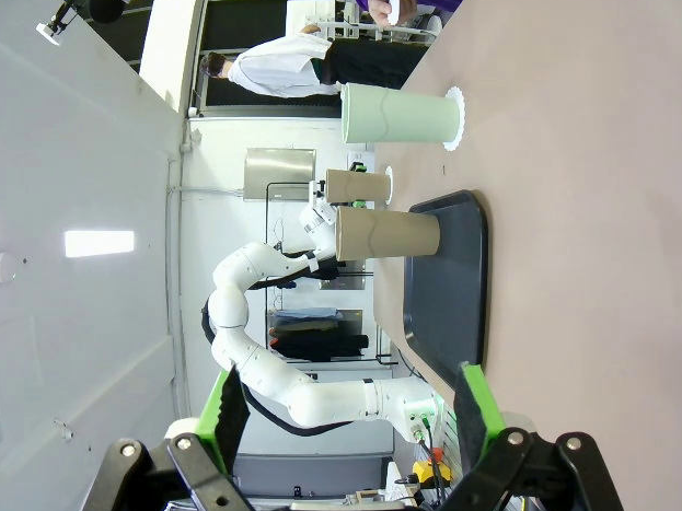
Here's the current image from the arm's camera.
Which is farther away in this picture, the spot at (557, 279) or the spot at (566, 465)?
=> Between the spot at (566, 465) and the spot at (557, 279), the one that lies farther from the camera is the spot at (557, 279).
Range to the spot at (322, 326)?
=> Relative to the camera, the spot at (322, 326) sits at a depth of 409 cm.
the depth at the spot at (238, 207)?
=> The camera is separated from the spot at (238, 207) by 417 cm.
Judge whether the spot at (47, 178) lies more than 130 cm away from the camera.
=> yes
